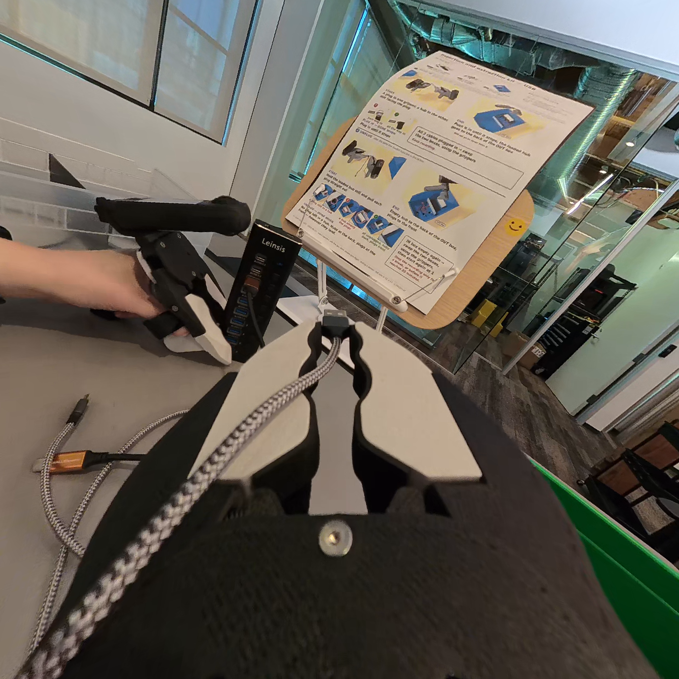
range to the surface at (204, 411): 8.1 centimeters
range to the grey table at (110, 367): 26.7 centimeters
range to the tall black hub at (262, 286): 30.8 centimeters
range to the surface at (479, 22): 217.2 centimeters
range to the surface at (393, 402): 8.3 centimeters
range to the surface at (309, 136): 384.0 centimeters
